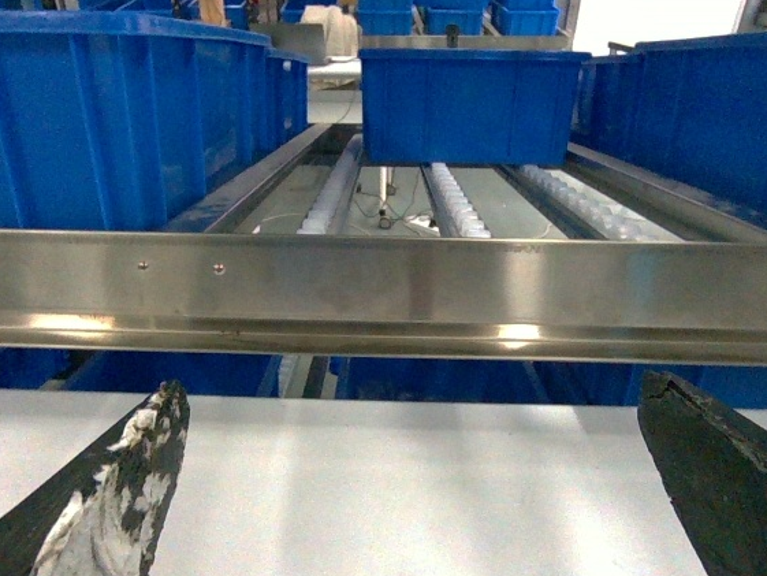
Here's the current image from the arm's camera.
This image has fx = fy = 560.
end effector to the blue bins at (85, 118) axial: 29.9 centimeters
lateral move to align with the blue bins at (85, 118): 19.8 centimeters left
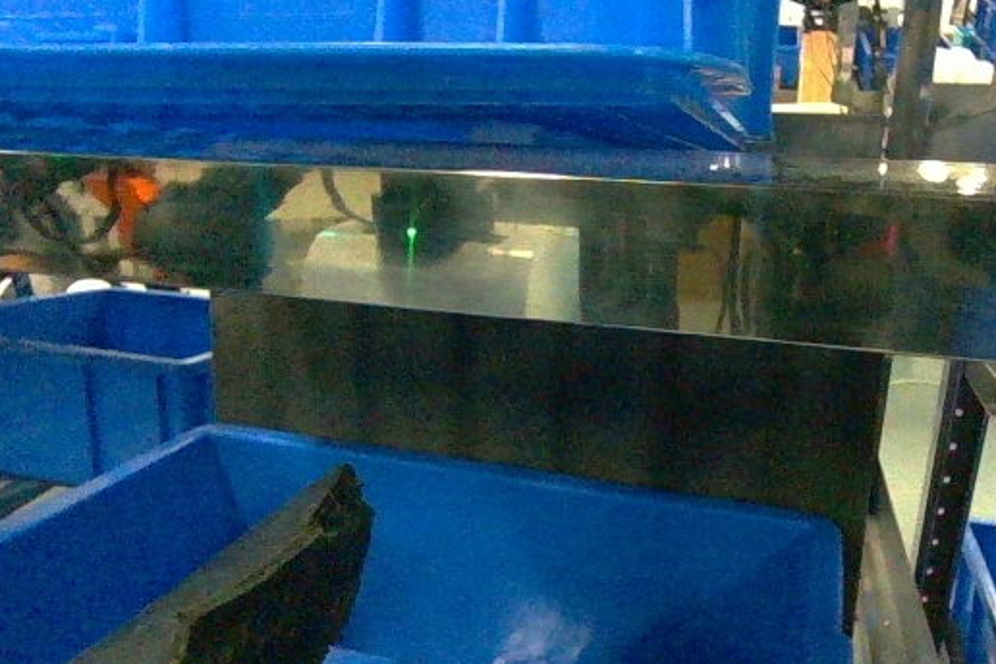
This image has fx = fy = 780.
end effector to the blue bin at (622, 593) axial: 26.9 centimeters
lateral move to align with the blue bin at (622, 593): 0.7 centimeters left
